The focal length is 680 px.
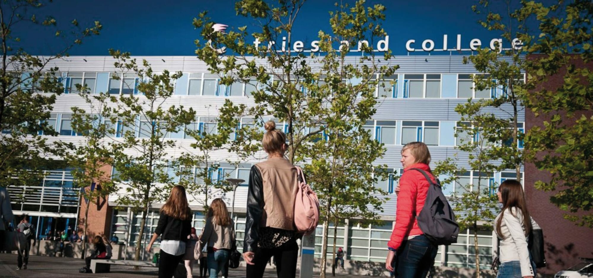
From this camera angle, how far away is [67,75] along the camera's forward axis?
49438 mm

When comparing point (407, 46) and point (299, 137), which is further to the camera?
point (407, 46)

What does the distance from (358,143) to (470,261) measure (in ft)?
48.6

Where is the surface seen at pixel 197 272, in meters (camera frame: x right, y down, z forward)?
(-3.91, 5.30, 26.81)

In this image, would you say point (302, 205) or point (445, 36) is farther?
point (445, 36)

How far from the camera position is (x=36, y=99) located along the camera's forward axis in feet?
95.3

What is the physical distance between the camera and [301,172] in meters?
5.84

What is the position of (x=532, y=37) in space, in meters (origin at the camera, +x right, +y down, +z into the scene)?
(6.07, -2.60, 17.36)

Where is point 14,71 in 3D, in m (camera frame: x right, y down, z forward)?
(-10.45, -2.49, 25.06)

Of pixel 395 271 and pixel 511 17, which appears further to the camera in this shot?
pixel 511 17

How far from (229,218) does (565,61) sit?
9.41 metres

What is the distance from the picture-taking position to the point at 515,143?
2766cm

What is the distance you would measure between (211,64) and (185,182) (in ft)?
70.9

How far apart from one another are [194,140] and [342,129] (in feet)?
89.8

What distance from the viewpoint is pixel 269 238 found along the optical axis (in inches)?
219

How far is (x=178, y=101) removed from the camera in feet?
153

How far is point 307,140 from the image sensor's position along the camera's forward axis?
3300 cm

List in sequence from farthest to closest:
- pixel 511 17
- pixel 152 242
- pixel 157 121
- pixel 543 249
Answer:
pixel 157 121 → pixel 511 17 → pixel 152 242 → pixel 543 249

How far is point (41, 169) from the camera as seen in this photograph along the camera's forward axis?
115 ft

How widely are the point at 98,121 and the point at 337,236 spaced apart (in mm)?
18806

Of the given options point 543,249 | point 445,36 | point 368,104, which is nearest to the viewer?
point 543,249

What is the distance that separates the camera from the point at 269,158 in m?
5.80

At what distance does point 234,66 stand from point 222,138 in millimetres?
2123
